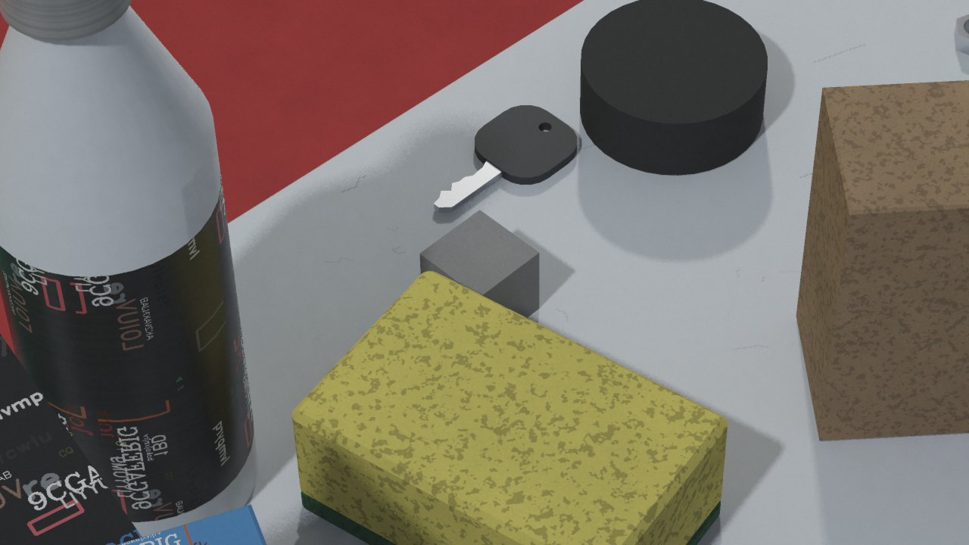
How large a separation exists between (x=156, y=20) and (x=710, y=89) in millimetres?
1175

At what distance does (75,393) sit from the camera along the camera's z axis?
0.624 m

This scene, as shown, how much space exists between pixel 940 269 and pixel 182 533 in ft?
0.869

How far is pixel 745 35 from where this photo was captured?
77.4 cm

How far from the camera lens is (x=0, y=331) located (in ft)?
5.502

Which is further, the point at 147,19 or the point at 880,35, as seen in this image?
the point at 147,19

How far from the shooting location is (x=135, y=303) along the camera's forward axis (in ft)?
1.967

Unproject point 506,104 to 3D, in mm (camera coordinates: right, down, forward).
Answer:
(7, -53, 787)

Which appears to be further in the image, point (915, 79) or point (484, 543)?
point (915, 79)

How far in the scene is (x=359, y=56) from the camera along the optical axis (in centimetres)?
185.2

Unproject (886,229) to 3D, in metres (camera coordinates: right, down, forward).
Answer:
(0.101, -0.011, 0.632)

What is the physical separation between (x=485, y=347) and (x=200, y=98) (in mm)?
115

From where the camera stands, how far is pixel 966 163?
63.8 centimetres

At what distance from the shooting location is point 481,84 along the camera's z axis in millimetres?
793

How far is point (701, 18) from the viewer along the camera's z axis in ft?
2.557

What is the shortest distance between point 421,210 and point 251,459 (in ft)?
0.368

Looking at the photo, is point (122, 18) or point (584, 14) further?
point (584, 14)
